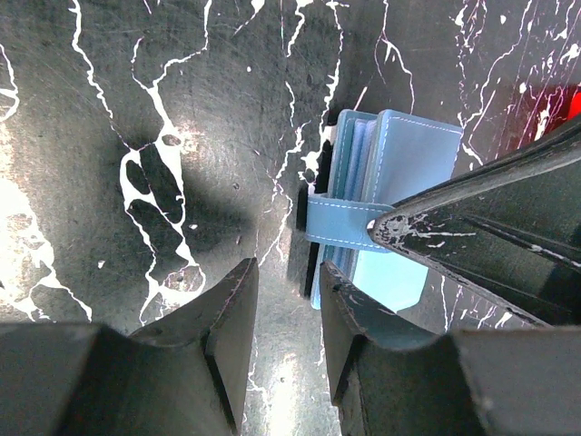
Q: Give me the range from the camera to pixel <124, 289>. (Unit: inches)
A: Approx. 5.8 in
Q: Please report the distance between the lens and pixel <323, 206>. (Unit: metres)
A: Approx. 0.163 m
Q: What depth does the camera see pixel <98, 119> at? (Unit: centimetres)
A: Approx. 12.7 cm
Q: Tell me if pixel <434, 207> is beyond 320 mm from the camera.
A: No
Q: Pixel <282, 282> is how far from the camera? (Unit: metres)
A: Approx. 0.185 m
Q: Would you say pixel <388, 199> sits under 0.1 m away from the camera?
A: No
